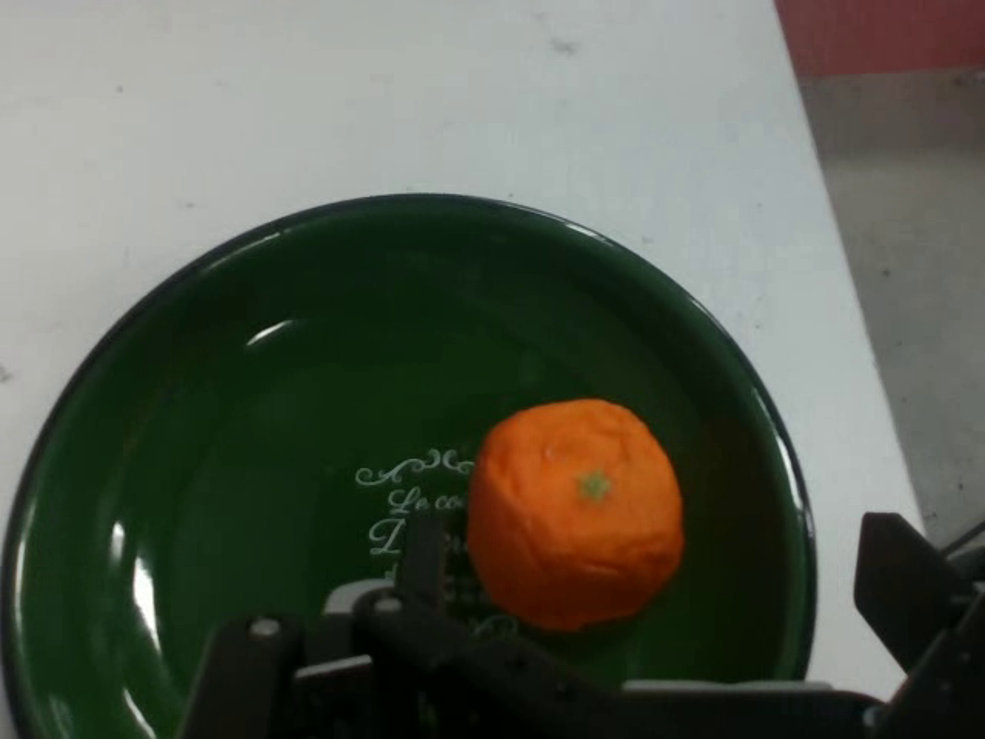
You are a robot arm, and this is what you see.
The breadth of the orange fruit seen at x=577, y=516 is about 0.059 meters.
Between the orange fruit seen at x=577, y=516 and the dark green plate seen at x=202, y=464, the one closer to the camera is the orange fruit.
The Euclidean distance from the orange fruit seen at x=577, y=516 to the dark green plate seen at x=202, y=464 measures 0.123 meters.
